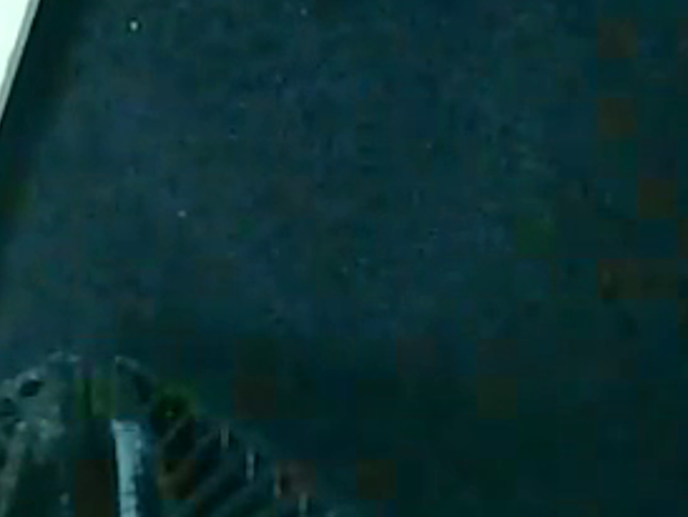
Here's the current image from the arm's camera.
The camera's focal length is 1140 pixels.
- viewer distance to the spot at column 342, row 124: 13.7 cm
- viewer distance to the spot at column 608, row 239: 14.5 cm
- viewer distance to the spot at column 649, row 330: 14.7 cm
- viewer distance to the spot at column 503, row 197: 14.2 cm
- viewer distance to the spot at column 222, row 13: 13.3 cm
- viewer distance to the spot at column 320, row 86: 13.6 cm
